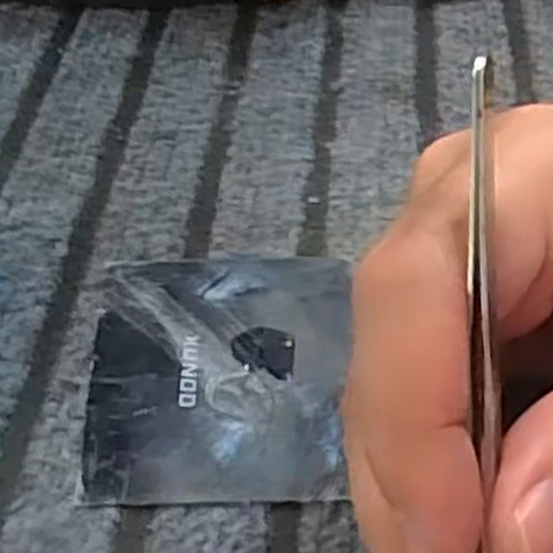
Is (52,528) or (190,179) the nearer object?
(52,528)

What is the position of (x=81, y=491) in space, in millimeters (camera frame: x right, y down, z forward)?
(-47, 52, 224)

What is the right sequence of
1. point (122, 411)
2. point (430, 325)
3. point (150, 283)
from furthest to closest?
point (150, 283) > point (122, 411) > point (430, 325)

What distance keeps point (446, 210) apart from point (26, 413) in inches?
5.40

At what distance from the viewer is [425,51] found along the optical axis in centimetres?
34.2

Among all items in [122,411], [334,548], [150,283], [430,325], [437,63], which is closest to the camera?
[430,325]

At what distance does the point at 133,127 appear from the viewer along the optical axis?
315 mm

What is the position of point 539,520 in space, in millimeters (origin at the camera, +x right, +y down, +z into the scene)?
(43, 40, 151)

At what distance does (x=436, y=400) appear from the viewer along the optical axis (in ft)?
0.477

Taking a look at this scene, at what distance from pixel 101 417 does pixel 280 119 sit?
12.9 centimetres

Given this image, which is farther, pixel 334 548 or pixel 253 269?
pixel 253 269

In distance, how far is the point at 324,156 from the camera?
0.303 meters

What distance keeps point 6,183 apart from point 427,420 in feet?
0.643

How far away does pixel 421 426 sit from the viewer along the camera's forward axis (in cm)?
14.6

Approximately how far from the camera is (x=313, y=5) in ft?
1.185

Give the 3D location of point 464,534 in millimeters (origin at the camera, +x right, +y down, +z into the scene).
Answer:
(30, 41, 148)

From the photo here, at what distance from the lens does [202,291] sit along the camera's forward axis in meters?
0.264

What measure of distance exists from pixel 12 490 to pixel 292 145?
14.4cm

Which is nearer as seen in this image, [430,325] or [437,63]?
[430,325]

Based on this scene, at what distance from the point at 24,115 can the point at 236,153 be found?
80mm

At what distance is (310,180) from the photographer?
29.6 centimetres

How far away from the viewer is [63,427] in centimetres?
23.7

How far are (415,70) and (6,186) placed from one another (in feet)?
0.500
